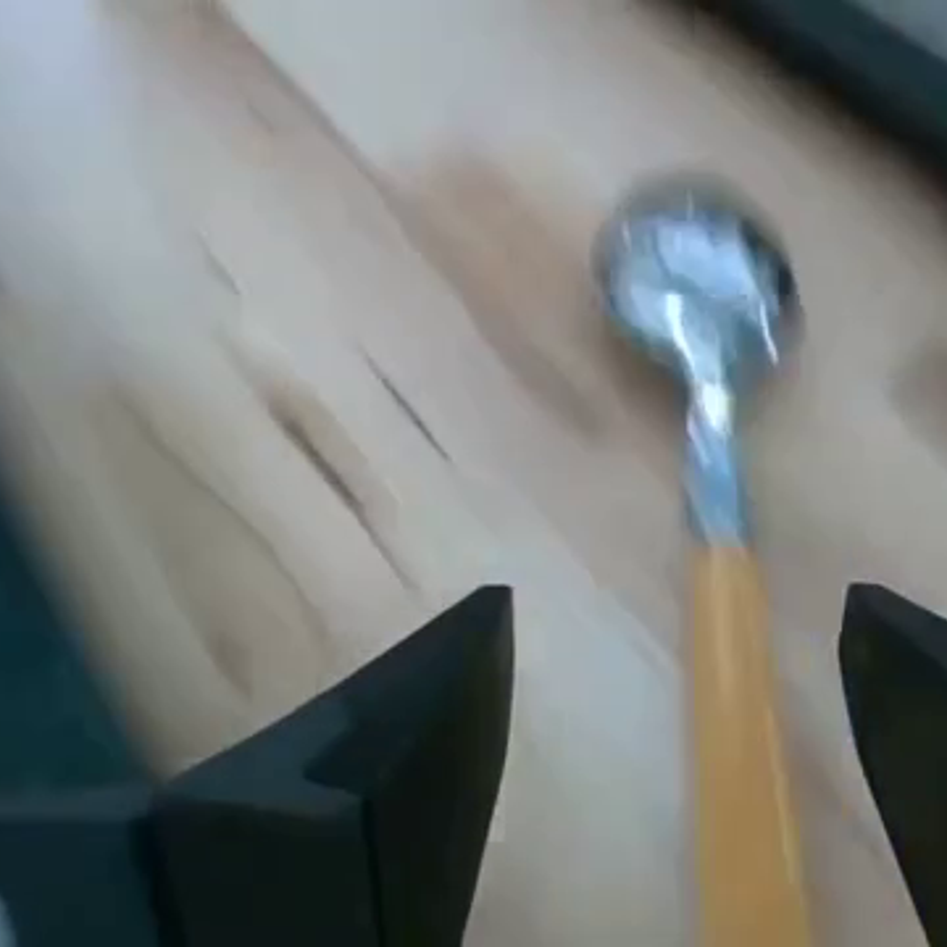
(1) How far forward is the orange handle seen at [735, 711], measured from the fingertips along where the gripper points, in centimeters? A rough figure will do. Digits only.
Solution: 3
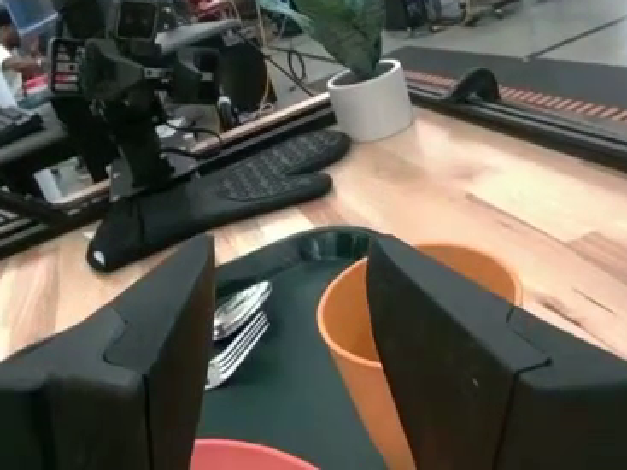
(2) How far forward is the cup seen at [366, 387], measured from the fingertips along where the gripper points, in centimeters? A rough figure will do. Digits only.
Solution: 8
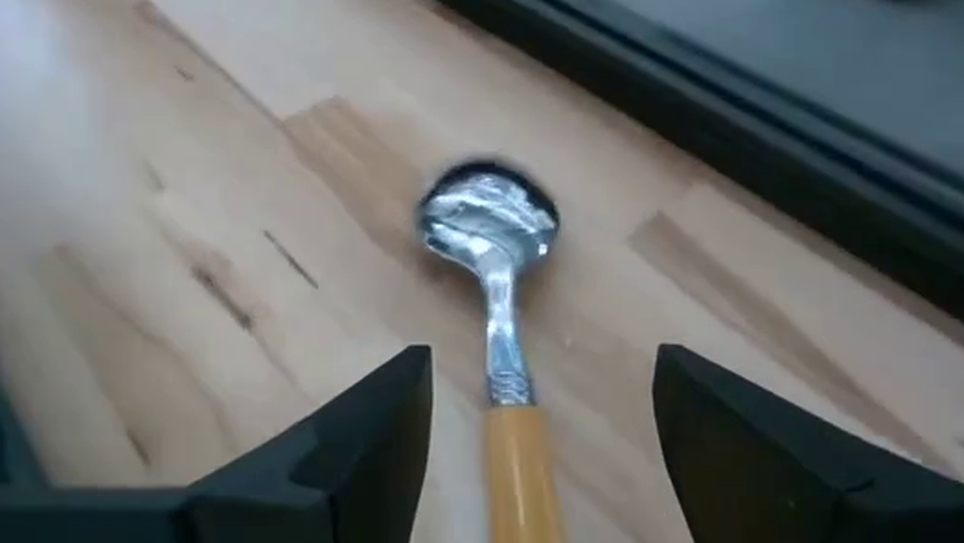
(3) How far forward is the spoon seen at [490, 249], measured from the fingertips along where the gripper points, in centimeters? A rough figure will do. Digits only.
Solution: 8
